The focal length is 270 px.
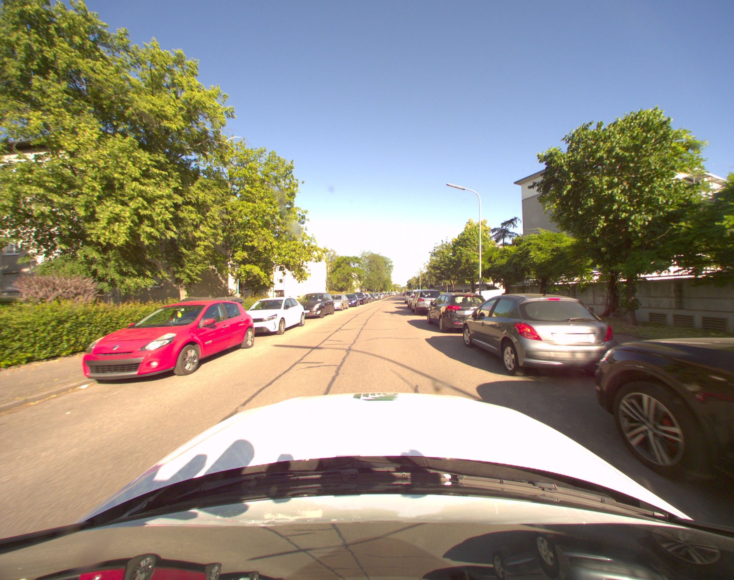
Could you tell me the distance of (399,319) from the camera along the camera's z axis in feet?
49.5

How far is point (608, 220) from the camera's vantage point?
9.18m

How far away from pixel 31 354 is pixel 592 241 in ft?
53.8

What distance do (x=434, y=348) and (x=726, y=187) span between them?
8.44 metres

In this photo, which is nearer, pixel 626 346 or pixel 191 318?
pixel 626 346

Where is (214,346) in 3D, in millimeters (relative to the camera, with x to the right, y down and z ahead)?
(-3697, 1340, 6425)

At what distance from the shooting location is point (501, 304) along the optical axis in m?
5.60

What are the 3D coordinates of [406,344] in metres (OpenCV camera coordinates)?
(1.01, 1.62, 8.05)

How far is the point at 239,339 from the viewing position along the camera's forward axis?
754cm

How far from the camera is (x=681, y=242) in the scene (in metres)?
7.92

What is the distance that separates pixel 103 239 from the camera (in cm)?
1164

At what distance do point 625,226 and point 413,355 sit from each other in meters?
8.16

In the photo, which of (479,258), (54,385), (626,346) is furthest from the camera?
(479,258)

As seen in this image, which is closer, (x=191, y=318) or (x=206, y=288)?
(x=191, y=318)

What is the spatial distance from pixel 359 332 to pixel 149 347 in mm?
6575

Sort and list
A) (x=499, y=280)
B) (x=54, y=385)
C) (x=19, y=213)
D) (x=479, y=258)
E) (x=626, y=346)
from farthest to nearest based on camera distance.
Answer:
(x=479, y=258) → (x=499, y=280) → (x=19, y=213) → (x=54, y=385) → (x=626, y=346)

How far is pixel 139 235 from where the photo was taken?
1337cm

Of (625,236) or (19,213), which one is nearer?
(625,236)

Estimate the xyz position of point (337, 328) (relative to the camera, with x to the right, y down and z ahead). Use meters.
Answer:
(-1.55, 1.75, 12.17)

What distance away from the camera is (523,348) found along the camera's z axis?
462 centimetres

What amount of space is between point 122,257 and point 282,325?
10200mm

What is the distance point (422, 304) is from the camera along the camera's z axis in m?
16.9

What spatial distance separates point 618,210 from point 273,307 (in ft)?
41.9
